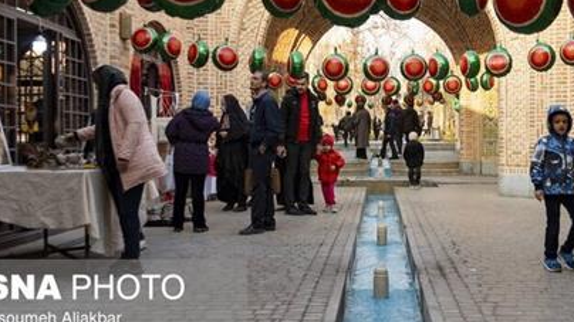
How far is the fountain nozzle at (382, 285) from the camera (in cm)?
629.7
